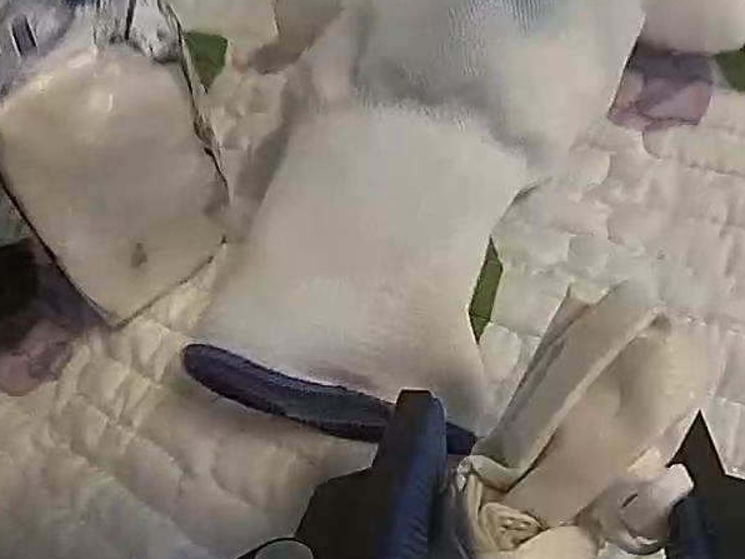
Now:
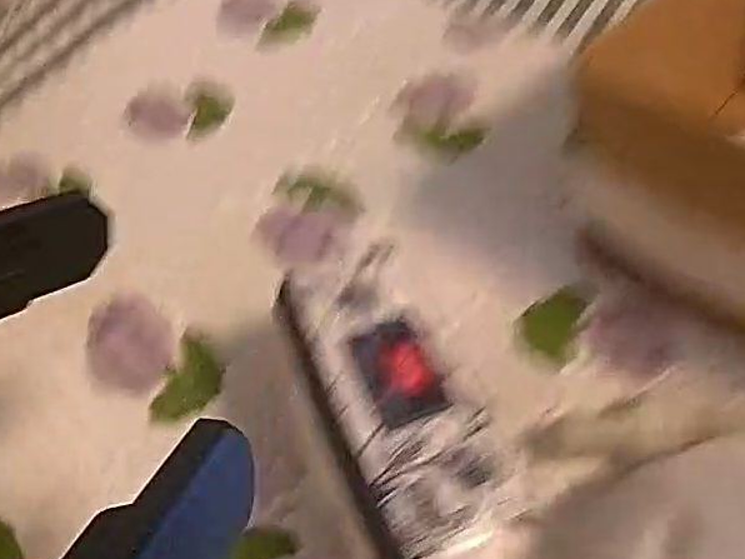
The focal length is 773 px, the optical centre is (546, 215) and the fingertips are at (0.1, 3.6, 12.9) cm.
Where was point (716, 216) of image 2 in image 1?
out of view
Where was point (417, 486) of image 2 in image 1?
[14, 25]
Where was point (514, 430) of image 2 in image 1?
[247, 51]
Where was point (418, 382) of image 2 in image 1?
out of view
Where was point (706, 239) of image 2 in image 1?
out of view
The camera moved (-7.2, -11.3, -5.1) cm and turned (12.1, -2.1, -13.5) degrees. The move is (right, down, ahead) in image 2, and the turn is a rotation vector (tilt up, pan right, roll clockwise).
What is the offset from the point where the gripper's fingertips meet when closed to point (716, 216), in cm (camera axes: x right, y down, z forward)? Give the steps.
Same point in image 1: out of view, so can't triangulate
Estimated depth ≈ 30.4 cm
Right of the camera = (x − centre x) × depth ÷ focal length = (716 − 546) × 30.4 ÷ 773 = 6.7 cm
Down from the camera = (y − centre y) × depth ÷ focal length = (216 − 215) × 30.4 ÷ 773 = 0.0 cm
From the fingertips = (right, down, depth) − fingertips = (6.7, 0.0, 30.4) − (0.1, 3.6, 12.9) = (6.6, -3.6, 17.5) cm
Would closing now pinch that exact spot? no
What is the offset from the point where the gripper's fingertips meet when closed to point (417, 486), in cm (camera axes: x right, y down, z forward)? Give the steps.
Same point in image 1: (14, 25)
Lens distortion: too large to triangulate
Estimated depth ≈ 21.3 cm
Right of the camera ≈ -3.8 cm
Down from the camera ≈ 7.9 cm
From the fingertips = (right, down, depth) − fingertips = (-3.8, 7.9, 21.3) − (0.1, 3.6, 12.9) = (-3.9, 4.3, 8.4) cm
Would closing now pinch that exact spot? no
